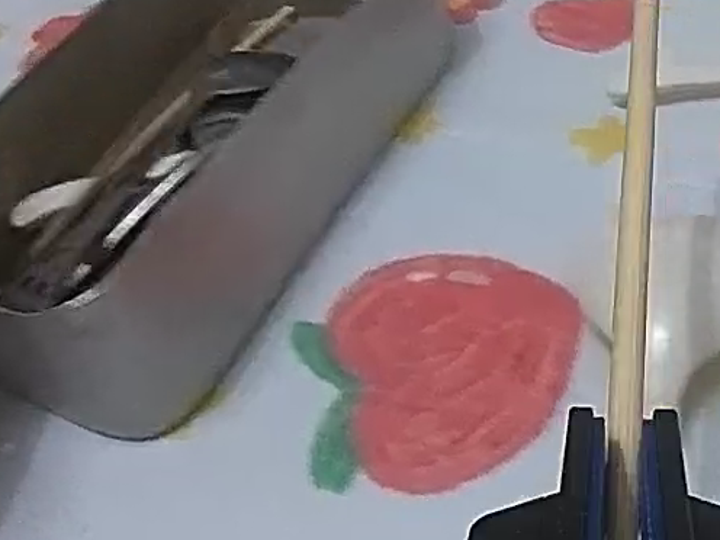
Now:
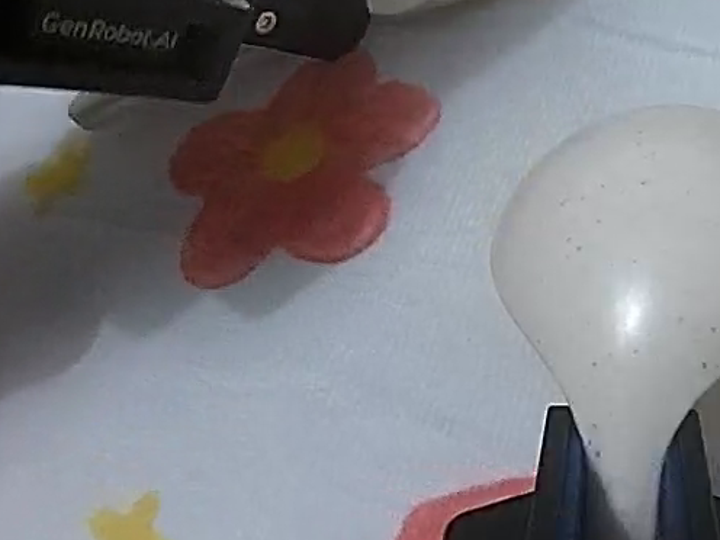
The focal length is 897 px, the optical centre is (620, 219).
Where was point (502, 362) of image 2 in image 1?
out of view
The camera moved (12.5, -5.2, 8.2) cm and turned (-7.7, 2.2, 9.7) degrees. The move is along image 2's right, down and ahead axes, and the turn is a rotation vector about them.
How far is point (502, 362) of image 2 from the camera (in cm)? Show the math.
In image 1: out of view, so can't triangulate
Estimated depth: about 15.3 cm
